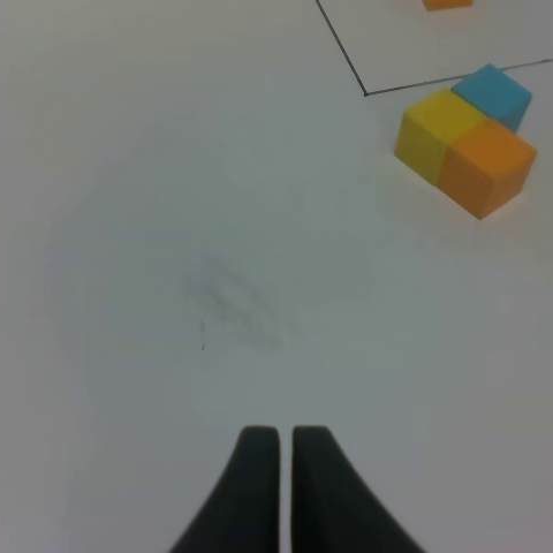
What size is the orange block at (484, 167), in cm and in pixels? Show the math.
Actual size: about 5.1 cm
Edge pixels: (451, 144), (519, 192)
Size in pixels = sqrt((519 - 451)^2 + (192 - 144)^2) = 83 px
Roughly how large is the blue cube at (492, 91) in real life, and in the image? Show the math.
Actual size: about 4.0 cm
Edge pixels: (470, 76), (525, 114)
Size in pixels = sqrt((525 - 470)^2 + (114 - 76)^2) = 67 px
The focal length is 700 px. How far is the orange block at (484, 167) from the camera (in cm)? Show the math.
Depth = focal length * actual size / size in pixels = 700 * 5.1 / 83 = 43.0 cm
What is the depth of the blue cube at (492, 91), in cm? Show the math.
Depth = focal length * actual size / size in pixels = 700 * 4.0 / 67 = 41.8 cm
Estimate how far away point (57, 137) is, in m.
0.464
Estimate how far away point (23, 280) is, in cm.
39.8
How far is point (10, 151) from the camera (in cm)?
45.9
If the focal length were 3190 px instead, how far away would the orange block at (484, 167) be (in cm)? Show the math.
Depth = focal length * actual size / size in pixels = 3190 * 5.1 / 83 = 196.0 cm
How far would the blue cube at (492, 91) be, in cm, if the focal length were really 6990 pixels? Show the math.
Depth = focal length * actual size / size in pixels = 6990 * 4.0 / 67 = 417.3 cm
